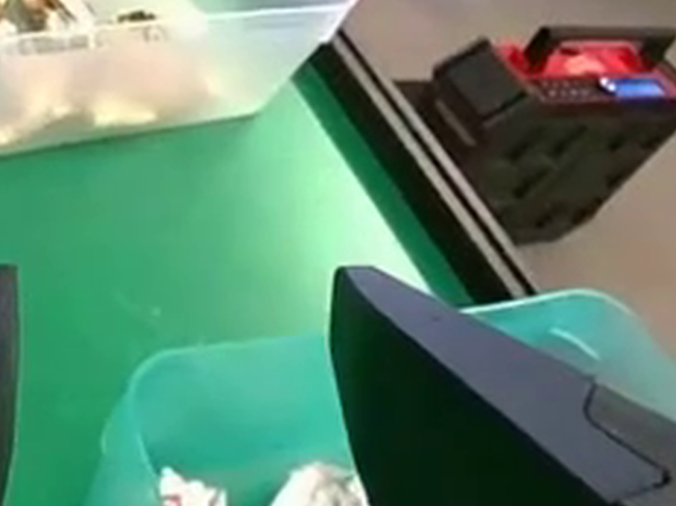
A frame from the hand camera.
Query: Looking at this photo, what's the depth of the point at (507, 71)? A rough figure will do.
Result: 150 cm.
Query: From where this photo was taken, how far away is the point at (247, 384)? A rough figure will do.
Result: 26 cm.
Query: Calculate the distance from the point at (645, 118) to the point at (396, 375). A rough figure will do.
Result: 170 cm.
